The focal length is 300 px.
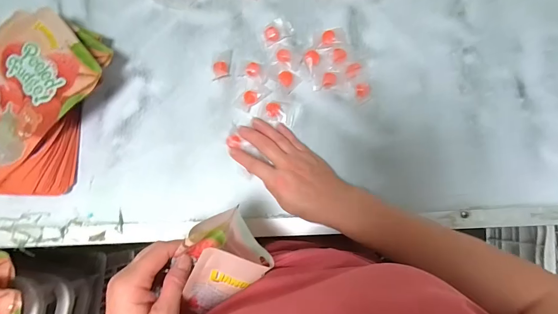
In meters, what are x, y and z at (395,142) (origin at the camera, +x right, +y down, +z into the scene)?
(0.167, -0.021, 0.438)

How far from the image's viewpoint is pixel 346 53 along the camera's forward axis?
459 mm

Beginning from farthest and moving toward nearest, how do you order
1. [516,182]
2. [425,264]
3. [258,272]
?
[516,182] → [425,264] → [258,272]

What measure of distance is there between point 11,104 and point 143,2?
244 millimetres

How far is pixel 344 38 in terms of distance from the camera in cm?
46.6

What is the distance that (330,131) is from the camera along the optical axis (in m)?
0.445

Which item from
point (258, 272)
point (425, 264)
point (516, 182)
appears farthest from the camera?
point (516, 182)

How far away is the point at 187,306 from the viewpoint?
315 millimetres

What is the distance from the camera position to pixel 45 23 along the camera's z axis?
43.5 centimetres

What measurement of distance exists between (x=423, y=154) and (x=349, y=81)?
148 millimetres

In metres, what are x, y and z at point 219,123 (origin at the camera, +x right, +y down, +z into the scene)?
(-0.087, -0.049, 0.449)

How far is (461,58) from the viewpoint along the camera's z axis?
453 mm

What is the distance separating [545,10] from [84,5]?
0.714 m

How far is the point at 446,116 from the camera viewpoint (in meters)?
0.438

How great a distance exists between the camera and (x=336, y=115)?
1.467 ft

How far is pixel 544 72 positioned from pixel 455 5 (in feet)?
0.530

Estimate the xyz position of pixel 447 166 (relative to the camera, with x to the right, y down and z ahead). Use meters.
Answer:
(0.236, 0.014, 0.427)

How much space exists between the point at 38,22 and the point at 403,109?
541 mm

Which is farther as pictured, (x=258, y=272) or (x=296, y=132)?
(x=296, y=132)

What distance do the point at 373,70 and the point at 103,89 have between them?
40.5cm

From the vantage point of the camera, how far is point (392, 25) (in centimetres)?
46.6

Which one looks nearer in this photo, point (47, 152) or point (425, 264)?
point (425, 264)
